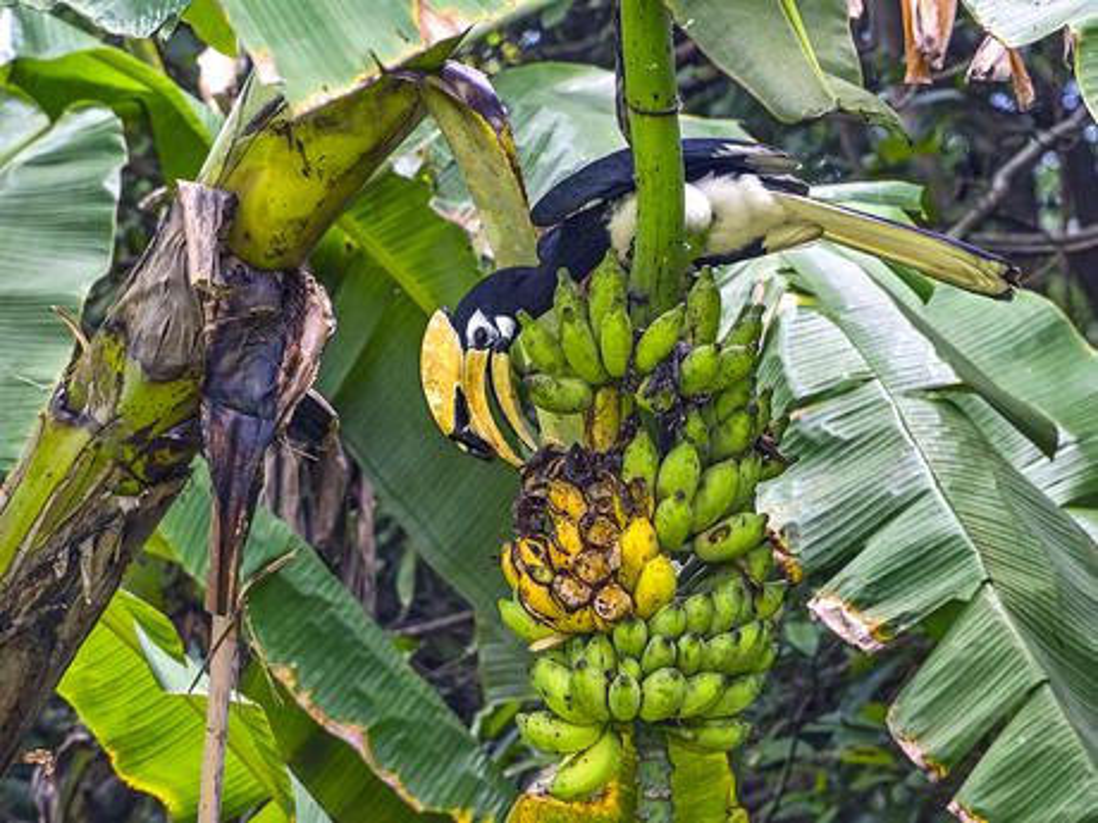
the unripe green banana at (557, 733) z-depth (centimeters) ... 267
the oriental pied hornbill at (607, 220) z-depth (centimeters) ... 288
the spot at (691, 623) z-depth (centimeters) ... 261
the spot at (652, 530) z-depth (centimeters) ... 259
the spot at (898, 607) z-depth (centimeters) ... 321
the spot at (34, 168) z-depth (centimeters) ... 377
